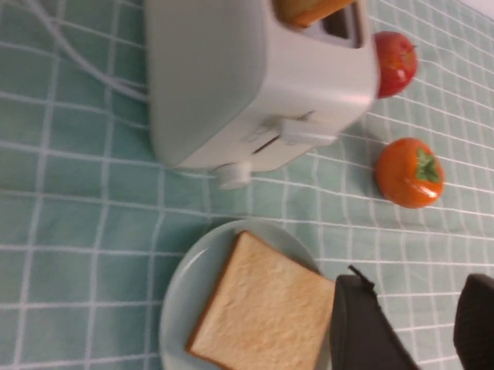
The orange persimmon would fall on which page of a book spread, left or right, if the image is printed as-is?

right

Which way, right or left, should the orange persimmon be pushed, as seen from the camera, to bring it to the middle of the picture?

left

